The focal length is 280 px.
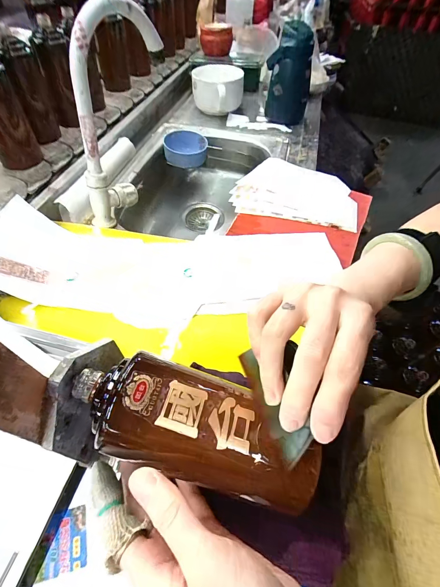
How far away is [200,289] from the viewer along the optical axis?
421 mm

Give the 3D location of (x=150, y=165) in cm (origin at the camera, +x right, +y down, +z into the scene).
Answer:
(-16.6, -30.8, 68.2)

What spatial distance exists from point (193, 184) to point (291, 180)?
0.252m

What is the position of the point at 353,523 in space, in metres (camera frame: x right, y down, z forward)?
(0.142, 0.245, 0.302)

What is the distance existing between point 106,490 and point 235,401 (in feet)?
0.359

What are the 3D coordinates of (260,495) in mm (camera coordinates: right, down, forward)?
(30, 148, 208)

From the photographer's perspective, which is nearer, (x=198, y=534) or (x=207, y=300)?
(x=198, y=534)

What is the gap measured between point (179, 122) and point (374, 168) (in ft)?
6.617

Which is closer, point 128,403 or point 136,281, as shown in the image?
point 128,403

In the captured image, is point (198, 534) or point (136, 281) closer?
point (198, 534)

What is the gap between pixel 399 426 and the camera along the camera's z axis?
210 mm

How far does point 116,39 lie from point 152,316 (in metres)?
0.822

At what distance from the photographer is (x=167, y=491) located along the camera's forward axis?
16.6 cm

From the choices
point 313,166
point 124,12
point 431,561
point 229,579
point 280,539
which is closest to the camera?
point 229,579

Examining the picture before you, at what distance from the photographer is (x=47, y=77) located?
0.612 meters

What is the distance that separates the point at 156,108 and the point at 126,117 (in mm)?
146

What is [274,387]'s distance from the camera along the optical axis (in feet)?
0.635

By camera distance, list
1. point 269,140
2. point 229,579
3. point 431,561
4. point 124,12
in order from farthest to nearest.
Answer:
1. point 269,140
2. point 124,12
3. point 431,561
4. point 229,579

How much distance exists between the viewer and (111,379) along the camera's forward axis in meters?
0.224

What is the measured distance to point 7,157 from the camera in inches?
22.10

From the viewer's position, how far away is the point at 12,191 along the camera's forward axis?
0.521m

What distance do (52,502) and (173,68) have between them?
1.238m

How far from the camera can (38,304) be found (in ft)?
1.279
